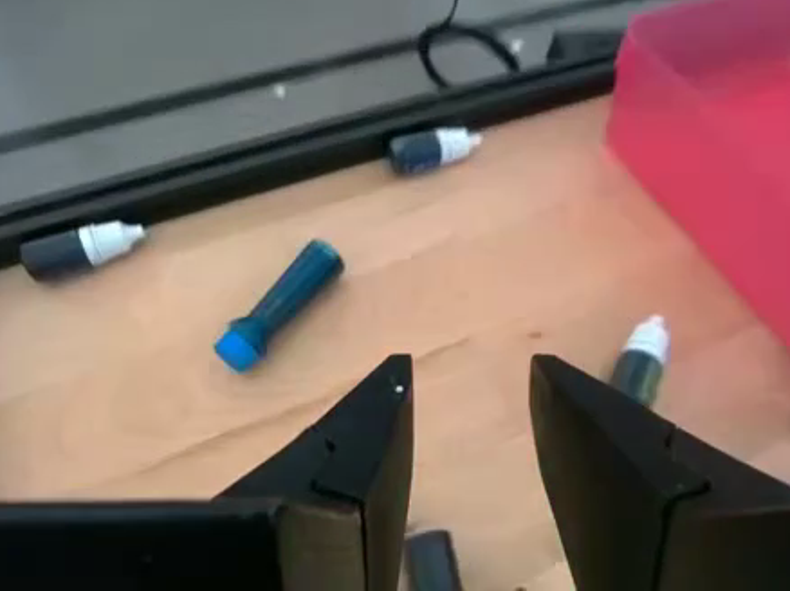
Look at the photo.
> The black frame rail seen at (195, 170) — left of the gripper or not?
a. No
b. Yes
b
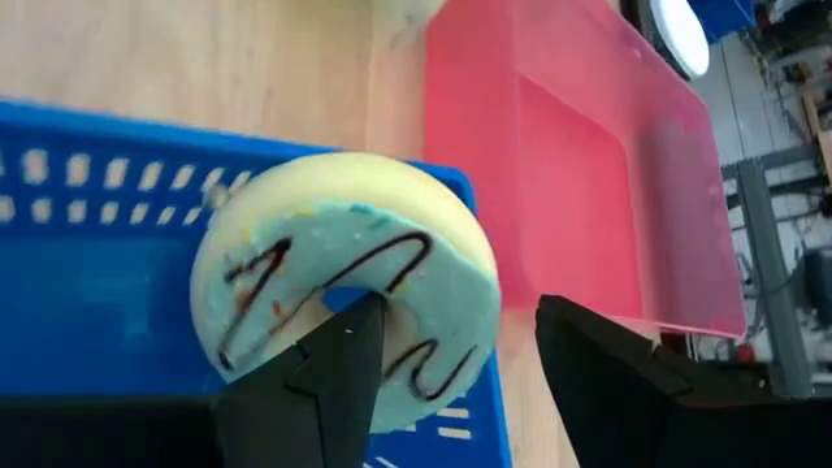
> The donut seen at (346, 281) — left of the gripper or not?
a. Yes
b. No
a
